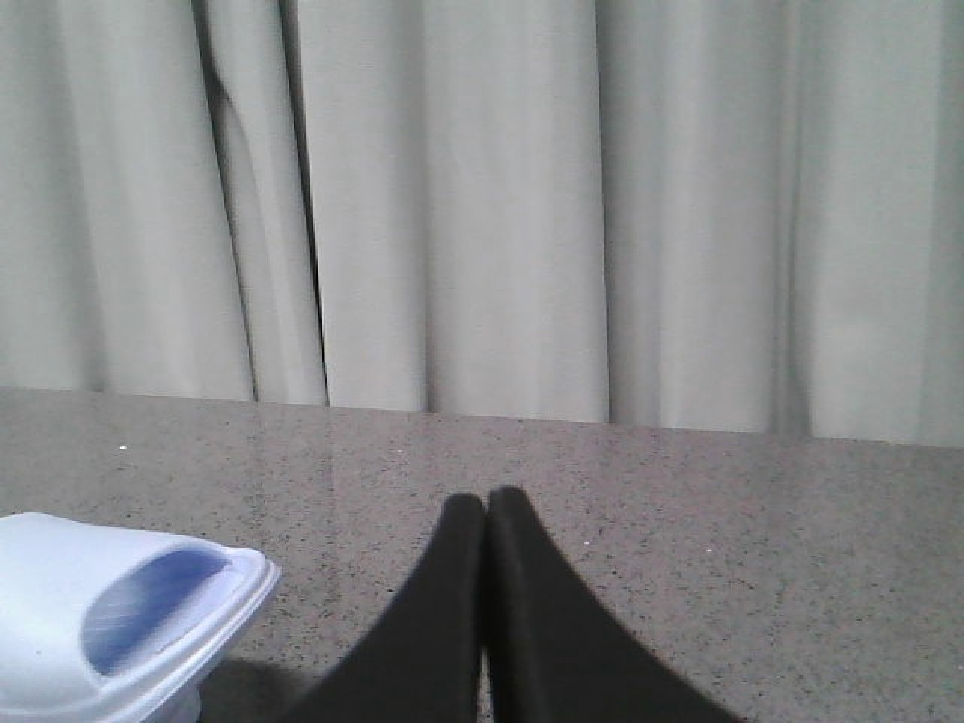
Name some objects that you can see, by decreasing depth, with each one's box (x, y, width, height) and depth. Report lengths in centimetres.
1. gray curtain: [0, 0, 964, 444]; 59.4 cm
2. white plastic container: [0, 512, 279, 211]; 25.1 cm

